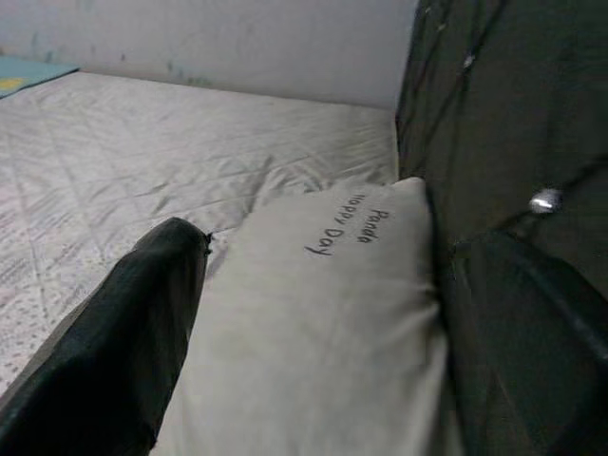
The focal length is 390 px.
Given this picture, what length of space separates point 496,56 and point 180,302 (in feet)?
1.376

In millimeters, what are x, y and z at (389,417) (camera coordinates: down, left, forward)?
(146, -64, 294)

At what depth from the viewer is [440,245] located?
1.555 feet

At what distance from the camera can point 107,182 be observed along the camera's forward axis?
0.860 m

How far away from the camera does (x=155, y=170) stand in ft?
2.993

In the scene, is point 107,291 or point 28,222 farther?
point 28,222

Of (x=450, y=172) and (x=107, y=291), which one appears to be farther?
(x=450, y=172)

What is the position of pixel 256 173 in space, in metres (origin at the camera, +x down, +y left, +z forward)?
(-0.127, 0.114, 0.923)

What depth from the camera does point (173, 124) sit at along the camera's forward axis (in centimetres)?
112.7

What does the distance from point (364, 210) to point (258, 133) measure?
673mm

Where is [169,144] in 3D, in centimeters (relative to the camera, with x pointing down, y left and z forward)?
(-21.8, 36.0, 102.4)

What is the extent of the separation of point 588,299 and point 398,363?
0.945 feet

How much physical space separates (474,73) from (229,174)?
0.601 m

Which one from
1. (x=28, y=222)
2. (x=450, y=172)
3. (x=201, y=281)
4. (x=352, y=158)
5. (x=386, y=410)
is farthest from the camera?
(x=352, y=158)

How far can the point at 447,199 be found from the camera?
0.476 metres

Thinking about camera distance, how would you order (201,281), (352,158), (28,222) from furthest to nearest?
(352,158) > (28,222) > (201,281)

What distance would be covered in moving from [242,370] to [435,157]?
41.5cm

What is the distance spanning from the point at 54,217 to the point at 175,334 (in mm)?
816

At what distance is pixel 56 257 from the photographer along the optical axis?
0.662m

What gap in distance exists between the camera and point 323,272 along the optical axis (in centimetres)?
40.9

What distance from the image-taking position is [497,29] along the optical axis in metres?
0.396

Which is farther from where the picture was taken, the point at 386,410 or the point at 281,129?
the point at 281,129

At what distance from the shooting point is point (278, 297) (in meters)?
0.387
